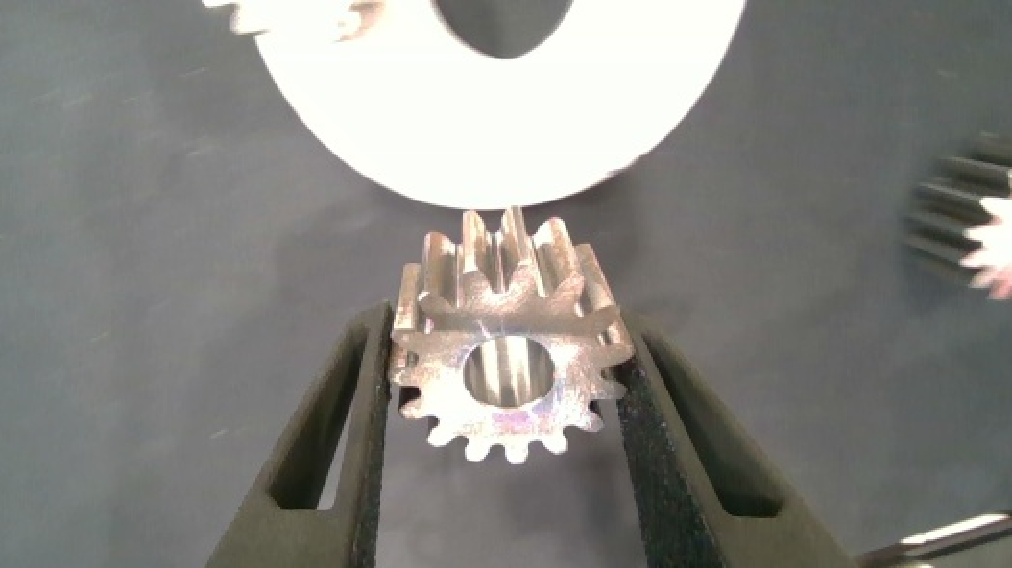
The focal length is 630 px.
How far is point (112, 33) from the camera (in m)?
0.18
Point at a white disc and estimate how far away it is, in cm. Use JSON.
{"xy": [475, 131], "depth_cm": 19.3}
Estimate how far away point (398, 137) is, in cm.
19.1
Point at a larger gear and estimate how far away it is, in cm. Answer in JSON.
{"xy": [509, 332], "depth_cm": 10.2}
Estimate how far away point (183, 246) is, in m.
0.20
